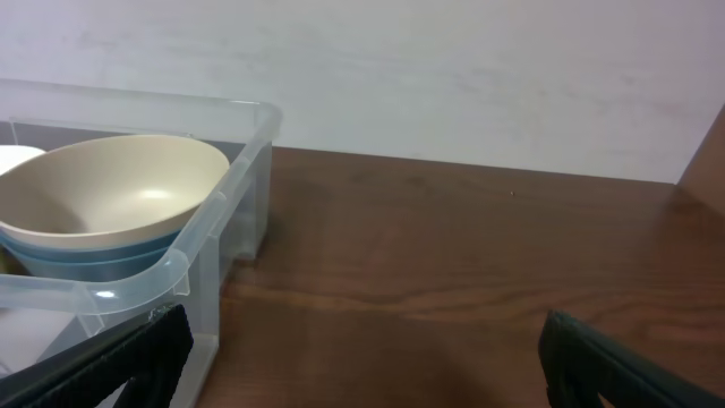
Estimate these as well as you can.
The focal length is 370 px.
> how much left or right till im lined up with the small white bowl at pixel <111, 192>
Use inches. Leave out the unit. Use signs: + is right.
-9.4
